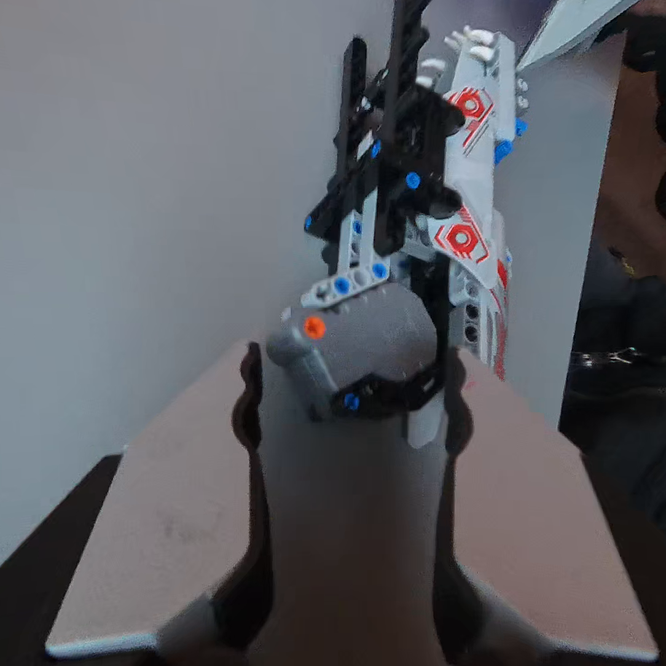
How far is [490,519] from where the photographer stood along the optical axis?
7.5 centimetres

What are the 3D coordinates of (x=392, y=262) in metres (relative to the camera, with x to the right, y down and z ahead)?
(0.020, -0.022, 0.165)

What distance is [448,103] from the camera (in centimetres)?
17.4

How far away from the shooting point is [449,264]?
16.8cm

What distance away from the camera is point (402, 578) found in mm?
174

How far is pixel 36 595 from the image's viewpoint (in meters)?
0.066

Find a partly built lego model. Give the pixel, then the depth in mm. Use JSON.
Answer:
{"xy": [465, 188], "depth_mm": 166}

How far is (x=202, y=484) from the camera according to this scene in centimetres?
8.4

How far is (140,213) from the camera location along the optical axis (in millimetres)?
177

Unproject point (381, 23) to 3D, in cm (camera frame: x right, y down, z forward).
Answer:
(2.5, -15.2, 26.8)

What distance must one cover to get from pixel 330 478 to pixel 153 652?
12.0 cm

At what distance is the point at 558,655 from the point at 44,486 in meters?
0.135

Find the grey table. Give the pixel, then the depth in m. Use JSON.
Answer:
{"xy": [21, 188], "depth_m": 0.163}

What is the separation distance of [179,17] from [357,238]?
0.401ft

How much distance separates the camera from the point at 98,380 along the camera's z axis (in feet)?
0.501
